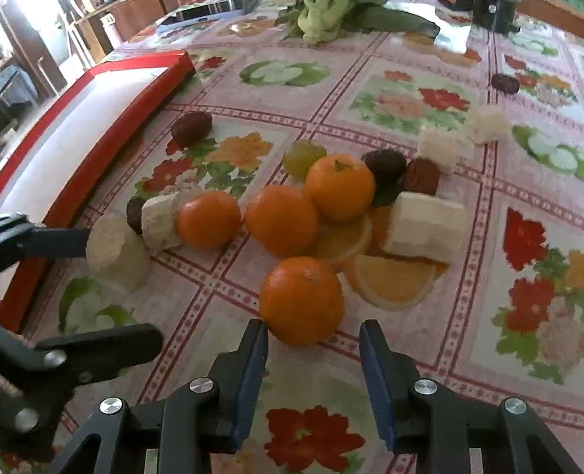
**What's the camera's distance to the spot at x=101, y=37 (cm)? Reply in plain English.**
The spot at x=101, y=37 sits 144.0 centimetres from the camera.

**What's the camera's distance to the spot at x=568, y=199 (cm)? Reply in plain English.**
The spot at x=568, y=199 sits 14.4 centimetres from the camera.

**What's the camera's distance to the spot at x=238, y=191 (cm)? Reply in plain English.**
The spot at x=238, y=191 sits 18.6 centimetres from the camera.

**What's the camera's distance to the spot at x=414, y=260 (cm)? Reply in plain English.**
The spot at x=414, y=260 sits 14.5 centimetres from the camera.

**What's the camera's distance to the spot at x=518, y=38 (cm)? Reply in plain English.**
The spot at x=518, y=38 sits 26.7 centimetres from the camera.

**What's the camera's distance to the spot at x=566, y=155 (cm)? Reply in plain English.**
The spot at x=566, y=155 sits 16.2 centimetres from the camera.

